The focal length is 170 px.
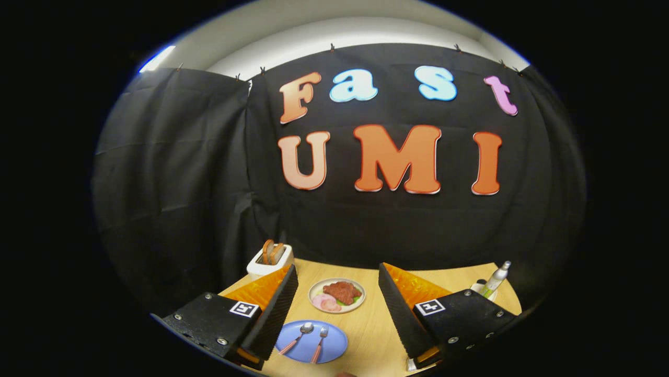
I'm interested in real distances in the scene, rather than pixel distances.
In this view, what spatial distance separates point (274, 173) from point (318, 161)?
296 millimetres

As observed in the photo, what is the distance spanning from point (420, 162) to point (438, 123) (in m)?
0.204

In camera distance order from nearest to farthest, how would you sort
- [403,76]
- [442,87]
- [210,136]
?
1. [442,87]
2. [403,76]
3. [210,136]

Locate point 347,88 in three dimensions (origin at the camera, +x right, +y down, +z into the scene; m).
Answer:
(0.038, -0.556, 0.634)

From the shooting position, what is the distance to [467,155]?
0.529 metres

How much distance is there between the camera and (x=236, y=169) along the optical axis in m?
0.815

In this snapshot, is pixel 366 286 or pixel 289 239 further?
pixel 289 239

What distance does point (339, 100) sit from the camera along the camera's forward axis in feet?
2.177

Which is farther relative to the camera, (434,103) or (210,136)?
(210,136)

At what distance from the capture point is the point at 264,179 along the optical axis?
903 mm

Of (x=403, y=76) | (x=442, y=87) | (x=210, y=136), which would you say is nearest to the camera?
(x=442, y=87)

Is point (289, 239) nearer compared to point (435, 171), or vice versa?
point (435, 171)

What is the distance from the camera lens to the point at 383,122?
0.625 meters

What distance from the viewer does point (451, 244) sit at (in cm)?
62.2

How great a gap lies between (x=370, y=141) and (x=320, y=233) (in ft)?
1.866

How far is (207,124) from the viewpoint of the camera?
2.043 feet

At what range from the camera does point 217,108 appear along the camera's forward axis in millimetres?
646

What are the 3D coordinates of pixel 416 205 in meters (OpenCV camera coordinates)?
(0.318, 0.048, 0.654)

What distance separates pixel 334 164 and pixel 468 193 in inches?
23.65

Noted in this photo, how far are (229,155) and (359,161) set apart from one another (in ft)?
2.279

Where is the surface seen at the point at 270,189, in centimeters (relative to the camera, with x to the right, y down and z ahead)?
(-39.1, -3.7, 92.6)

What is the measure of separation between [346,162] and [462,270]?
2.503 ft

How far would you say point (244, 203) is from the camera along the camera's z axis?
86.7 cm
